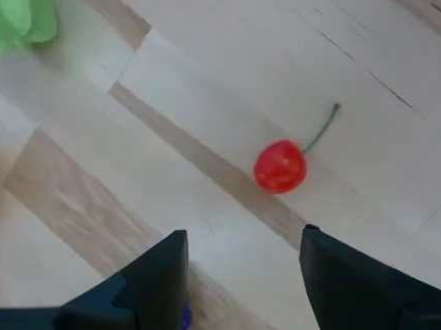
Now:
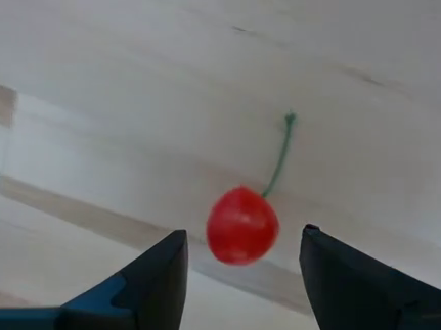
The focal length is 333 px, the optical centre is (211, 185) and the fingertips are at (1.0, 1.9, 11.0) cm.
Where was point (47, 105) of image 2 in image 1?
[169, 44]
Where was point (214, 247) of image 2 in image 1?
[258, 172]
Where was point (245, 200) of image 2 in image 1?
[288, 150]
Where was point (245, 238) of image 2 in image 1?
[283, 171]
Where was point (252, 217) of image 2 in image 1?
[290, 162]
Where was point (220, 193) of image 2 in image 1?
[271, 141]
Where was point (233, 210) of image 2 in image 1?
[278, 154]
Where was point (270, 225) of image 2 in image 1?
[300, 172]
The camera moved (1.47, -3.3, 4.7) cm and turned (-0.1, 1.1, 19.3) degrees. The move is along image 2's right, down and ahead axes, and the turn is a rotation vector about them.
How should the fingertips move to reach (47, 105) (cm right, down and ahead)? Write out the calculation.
Match in image 1: (169, 44)
Lens distortion: small
Without the rotation = (169, 44) rotated by (0.1, -1.1, -19.3) degrees = (118, 66)
Parallax in x = 118 − 47 = 71 px
Pixels from centre = 118 − 211 = -93 px
Depth = (focal length × move right − pixels from centre × move ahead) ÷ parallax = (333 × 1.47 − (-93) × 4.7) ÷ 71 = (489.51 − (-437.1)) ÷ 71 = 926.61 ÷ 71 = 13.1 cm
Right of the camera = (x − centre x) × depth ÷ focal length = (47 − 211) × 13.1 ÷ 333 = -6.5 cm
Down from the camera = (y − centre y) × depth ÷ focal length = (105 − 185) × 13.1 ÷ 333 = -3.1 cm
Offset = (right, down, depth) − fingertips = (-6.5, -3.1, 13.1) − (1.0, 1.9, 11.0) = (-7.5, -5.0, 2.1) cm
Would closing now pinch that exact spot? no
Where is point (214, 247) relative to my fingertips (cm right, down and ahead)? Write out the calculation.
Match in image 1: (258, 172)
Lens distortion: small
Without the rotation = (258, 172) rotated by (0.1, -1.1, -19.3) degrees = (245, 158)
Parallax in y = 158 − 247 = -89 px
Pixels from centre = 158 − 185 = -27 px
Depth = (focal length × move down − pixels from centre × move ahead) ÷ parallax = (333 × (-3.3) − (-27) × 4.7) ÷ (-89) = (-1098.9 − (-126.9)) ÷ (-89) = -972 ÷ (-89) = 10.9 cm
Right of the camera = (x − centre x) × depth ÷ focal length = (214 − 211) × 10.9 ÷ 333 = 0.1 cm
Down from the camera = (y − centre y) × depth ÷ focal length = (247 − 185) × 10.9 ÷ 333 = 2.0 cm
Offset = (right, down, depth) − fingertips = (0.1, 2.0, 10.9) − (1.0, 1.9, 11.0) = (-0.9, 0.1, -0.1) cm
Would closing now pinch that exact spot? yes
